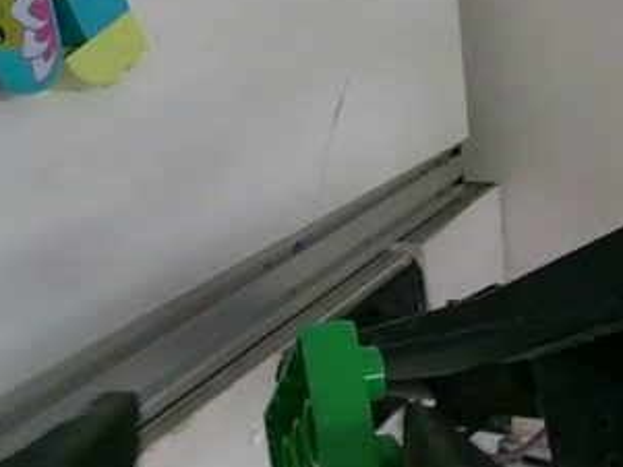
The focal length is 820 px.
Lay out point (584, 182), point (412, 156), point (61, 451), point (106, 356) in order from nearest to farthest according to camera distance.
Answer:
point (61, 451) → point (106, 356) → point (412, 156) → point (584, 182)

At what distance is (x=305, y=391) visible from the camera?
0.498 feet

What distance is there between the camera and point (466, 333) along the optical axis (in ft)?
0.530

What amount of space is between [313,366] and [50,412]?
0.289m

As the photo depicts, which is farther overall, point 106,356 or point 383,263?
point 383,263

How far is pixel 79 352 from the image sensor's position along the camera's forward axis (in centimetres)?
39.2

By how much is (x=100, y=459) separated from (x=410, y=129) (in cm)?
59.0

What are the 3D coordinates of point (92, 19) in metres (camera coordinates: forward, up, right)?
(0.357, 0.091, -0.094)

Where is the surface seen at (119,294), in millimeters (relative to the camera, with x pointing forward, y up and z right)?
(413, -31, -98)

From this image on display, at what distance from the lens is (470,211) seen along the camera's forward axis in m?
0.778

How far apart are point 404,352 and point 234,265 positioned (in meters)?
0.338

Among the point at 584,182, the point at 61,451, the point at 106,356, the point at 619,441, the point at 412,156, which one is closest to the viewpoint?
the point at 61,451

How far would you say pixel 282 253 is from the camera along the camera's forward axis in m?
0.540

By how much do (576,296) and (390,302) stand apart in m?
0.483

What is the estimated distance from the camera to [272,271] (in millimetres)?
532

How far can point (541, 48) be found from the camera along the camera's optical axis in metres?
0.775

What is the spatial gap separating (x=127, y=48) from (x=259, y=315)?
0.204 metres

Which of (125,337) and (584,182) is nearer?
(125,337)

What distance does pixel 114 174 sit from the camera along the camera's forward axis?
1.347 feet

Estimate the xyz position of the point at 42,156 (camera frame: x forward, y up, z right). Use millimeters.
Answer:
(372, 35, -122)

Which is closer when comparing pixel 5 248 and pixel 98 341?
pixel 5 248

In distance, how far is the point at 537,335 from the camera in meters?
0.165

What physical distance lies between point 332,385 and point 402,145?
556 mm
